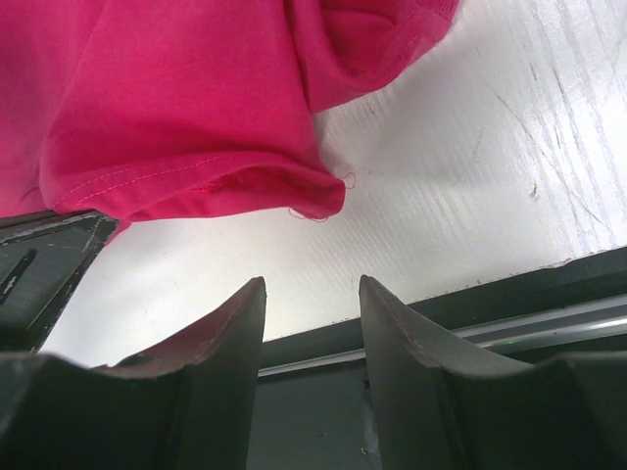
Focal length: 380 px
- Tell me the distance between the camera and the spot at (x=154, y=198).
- 18.1 centimetres
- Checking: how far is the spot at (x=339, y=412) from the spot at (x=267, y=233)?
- 15.7 centimetres
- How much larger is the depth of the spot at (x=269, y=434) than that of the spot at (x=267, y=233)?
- 10.6 centimetres
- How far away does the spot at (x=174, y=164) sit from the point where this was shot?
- 18.9 centimetres
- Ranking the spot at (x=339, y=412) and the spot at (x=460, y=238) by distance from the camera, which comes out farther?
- the spot at (x=339, y=412)
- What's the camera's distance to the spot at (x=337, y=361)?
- 27.9 centimetres
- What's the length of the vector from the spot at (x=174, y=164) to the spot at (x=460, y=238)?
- 14.9 centimetres
